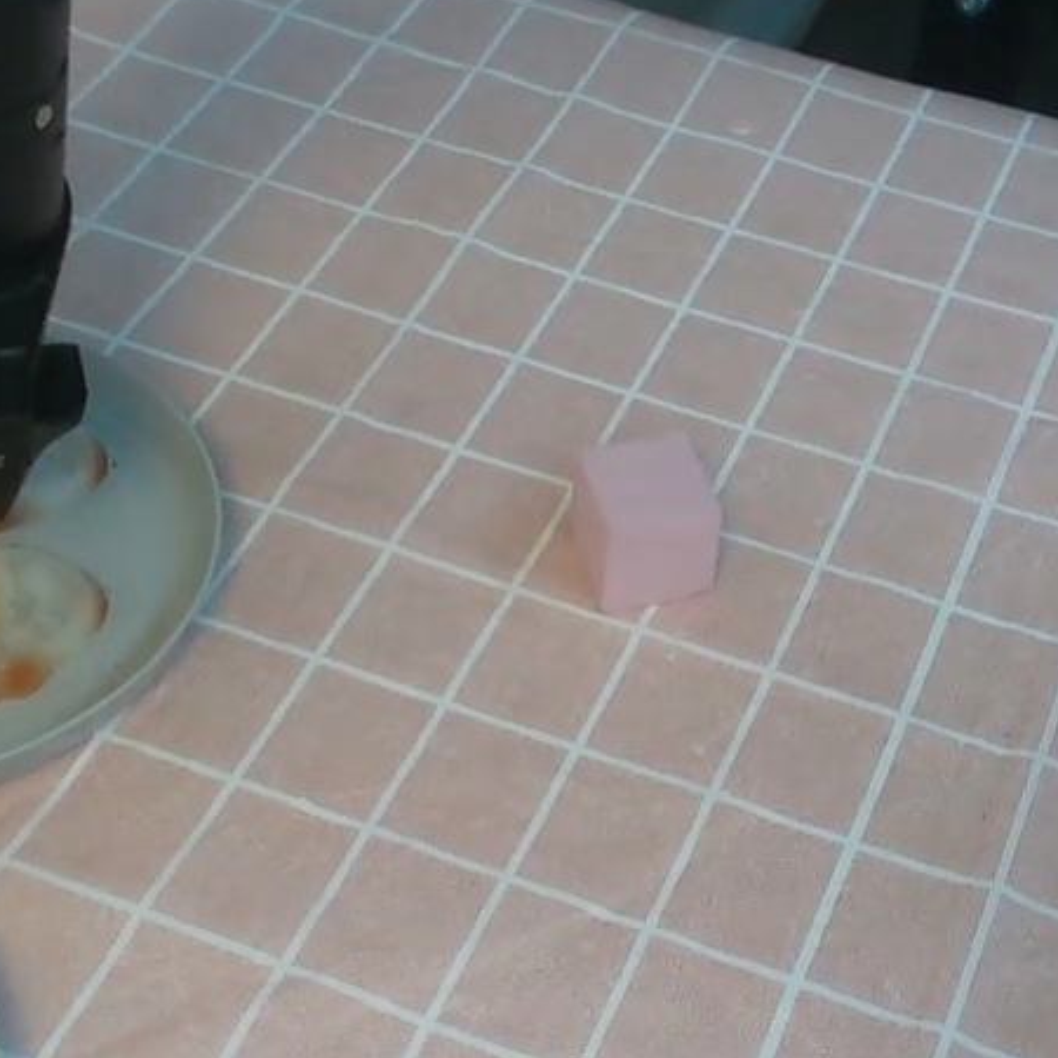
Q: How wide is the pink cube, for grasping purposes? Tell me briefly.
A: Roughly 4.3 cm.
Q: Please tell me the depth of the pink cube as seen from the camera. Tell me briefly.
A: It's roughly 62.8 cm from the lens.
